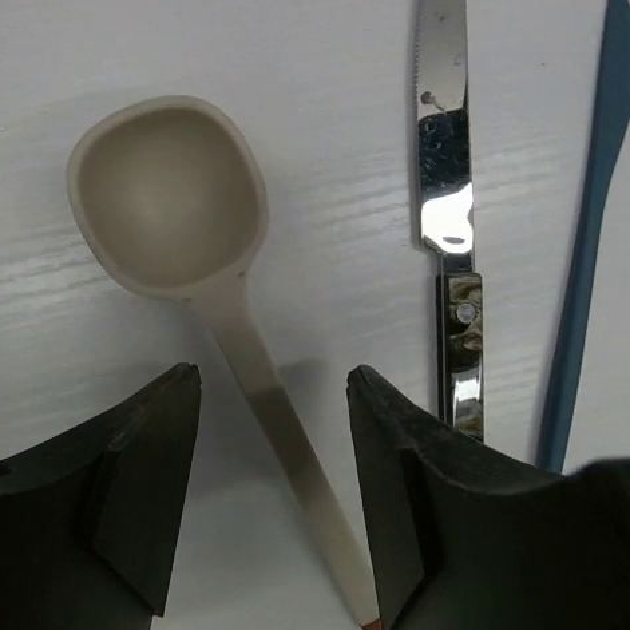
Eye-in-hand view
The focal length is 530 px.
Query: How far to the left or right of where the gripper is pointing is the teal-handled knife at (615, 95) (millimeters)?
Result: 113 millimeters right.
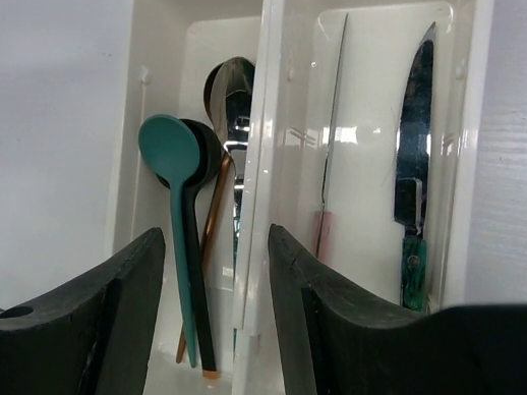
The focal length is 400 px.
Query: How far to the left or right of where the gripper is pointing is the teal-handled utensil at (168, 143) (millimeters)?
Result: 32 millimeters left.
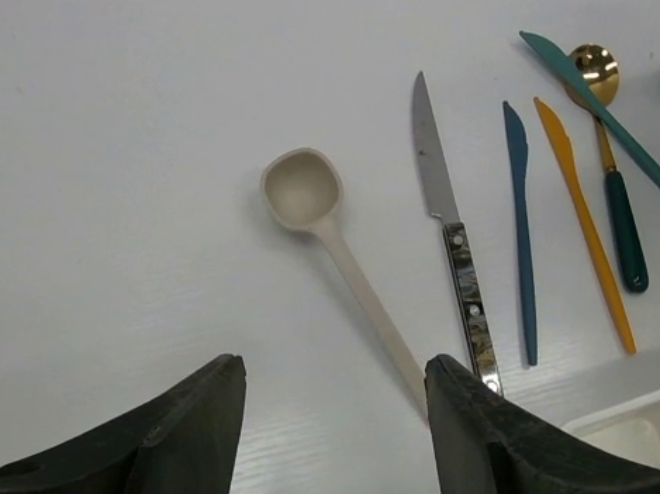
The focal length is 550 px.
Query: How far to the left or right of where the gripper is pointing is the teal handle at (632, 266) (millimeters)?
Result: 178 millimeters right.
